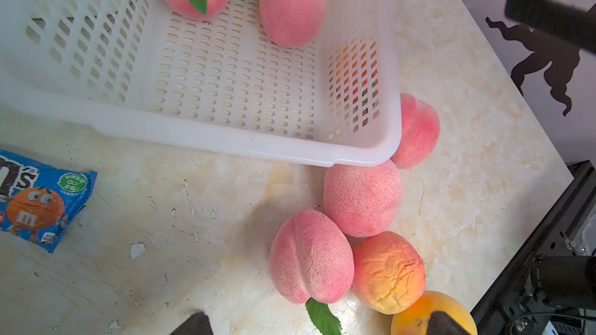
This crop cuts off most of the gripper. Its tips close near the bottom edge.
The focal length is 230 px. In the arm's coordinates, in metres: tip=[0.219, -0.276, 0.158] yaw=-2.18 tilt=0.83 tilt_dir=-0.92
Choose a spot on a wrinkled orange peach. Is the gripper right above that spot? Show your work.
Wrinkled orange peach: pixel (389, 277)
Going straight down, the gripper lands at: (268, 295)
Offset right in the image ≈ 0.096 m
Offset up in the image ≈ 0.017 m
Image right, in the arm's axes = (cos(yaw), sin(yaw)) = (cos(-2.18), sin(-2.18)) = (-0.572, -0.820)
Image up, in the arm's axes = (-sin(yaw), cos(yaw)) = (0.820, -0.572)
Move = offset right × image right + offset up × image up = 0.096 × (-0.572, -0.820) + 0.017 × (0.820, -0.572) = (-0.041, -0.088) m
Target = tip + move = (0.219, -0.276) + (-0.041, -0.088) = (0.178, -0.364) m
Distance to move = √((-0.041)² + (-0.088)²) = 0.097 m
Lined up (within 0.02 m)? 0.097 ≥ 0.02, so no
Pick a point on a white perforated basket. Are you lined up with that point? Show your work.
White perforated basket: pixel (103, 61)
Going straight down, the gripper lands at: (268, 295)
Offset right in the image ≈ -0.149 m
Offset up in the image ≈ 0.172 m
Image right, in the arm's axes = (cos(yaw), sin(yaw)) = (cos(-2.18), sin(-2.18)) = (-0.572, -0.820)
Image up, in the arm's axes = (-sin(yaw), cos(yaw)) = (0.820, -0.572)
Move = offset right × image right + offset up × image up = -0.149 × (-0.572, -0.820) + 0.172 × (0.820, -0.572) = (0.226, 0.024) m
Target = tip + move = (0.219, -0.276) + (0.226, 0.024) = (0.445, -0.252) m
Distance to move = √(0.226² + 0.024²) = 0.227 m
Lined up (within 0.02 m)? 0.227 ≥ 0.02, so no
